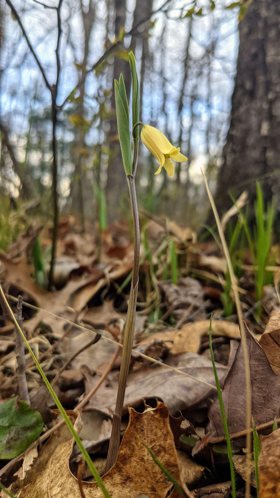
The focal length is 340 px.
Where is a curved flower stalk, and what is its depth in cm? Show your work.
Position in the image: (129, 165)
Edge pixels: (105, 470), (132, 55)
Apparent span = √((132 − 105)² + (470 − 55)²) = 416 px
Real span ≈ 15.7 cm
Depth = focal length × real span / apparent span = 340 × 15.7 / 416 = 12.8 cm
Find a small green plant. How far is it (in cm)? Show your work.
Position in the image: (259, 241)
Edge pixels: (257, 181), (259, 315)
Apparent span = √((259 − 257)² + (315 − 181)²) = 134 px
Real span ≈ 10.5 cm
Depth = focal length × real span / apparent span = 340 × 10.5 / 134 = 26.6 cm
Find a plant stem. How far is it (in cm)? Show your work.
Position in the image: (127, 325)
Edge pixels: (107, 470), (137, 139)
Apparent span = √((137 − 107)² + (470 − 139)²) = 332 px
Real span ≈ 12.4 cm
Depth = focal length × real span / apparent span = 340 × 12.4 / 332 = 12.7 cm
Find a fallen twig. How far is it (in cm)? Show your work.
Position in the image: (20, 356)
Edge pixels: (18, 296), (23, 400)
Apparent span = √((23 − 18)² + (400 − 296)²) = 104 px
Real span ≈ 4.6 cm
Depth = focal length × real span / apparent span = 340 × 4.6 / 104 = 15.0 cm
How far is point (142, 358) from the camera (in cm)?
19.4
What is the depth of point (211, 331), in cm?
22.4
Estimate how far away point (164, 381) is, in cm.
17.3
